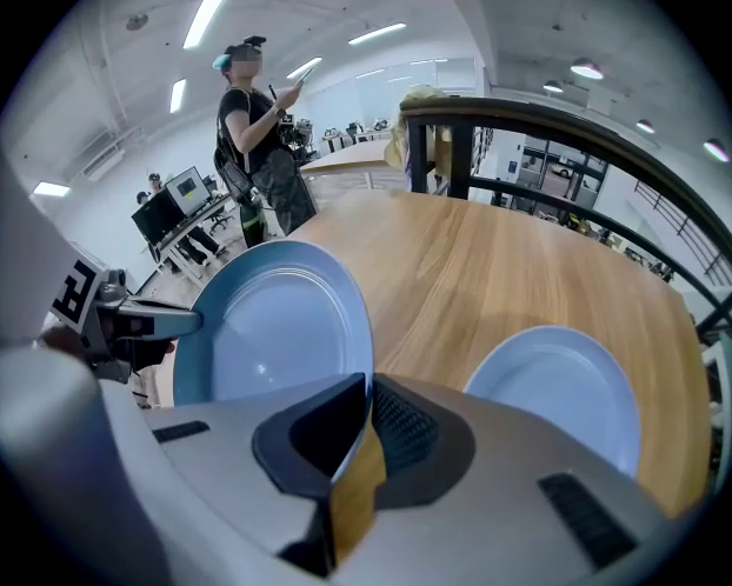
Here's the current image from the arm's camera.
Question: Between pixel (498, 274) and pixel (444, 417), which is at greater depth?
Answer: Pixel (498, 274) is farther.

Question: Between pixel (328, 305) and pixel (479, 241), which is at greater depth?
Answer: Pixel (479, 241) is farther.

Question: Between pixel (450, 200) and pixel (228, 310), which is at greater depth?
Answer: Pixel (450, 200) is farther.

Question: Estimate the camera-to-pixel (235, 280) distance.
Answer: Roughly 0.180 m.

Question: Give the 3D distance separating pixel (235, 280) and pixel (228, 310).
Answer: approx 0.036 m

